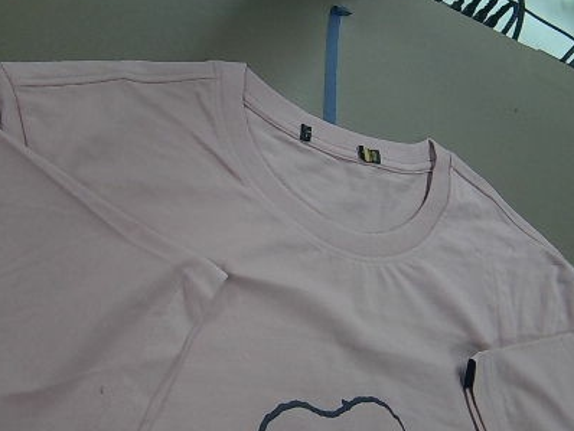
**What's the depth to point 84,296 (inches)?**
13.0 inches

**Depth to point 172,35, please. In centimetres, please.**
41.8 centimetres

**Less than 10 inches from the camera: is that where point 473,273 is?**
no

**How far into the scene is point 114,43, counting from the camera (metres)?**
0.393 metres

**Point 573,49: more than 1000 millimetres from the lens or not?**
no

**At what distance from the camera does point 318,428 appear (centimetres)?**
37.6 centimetres

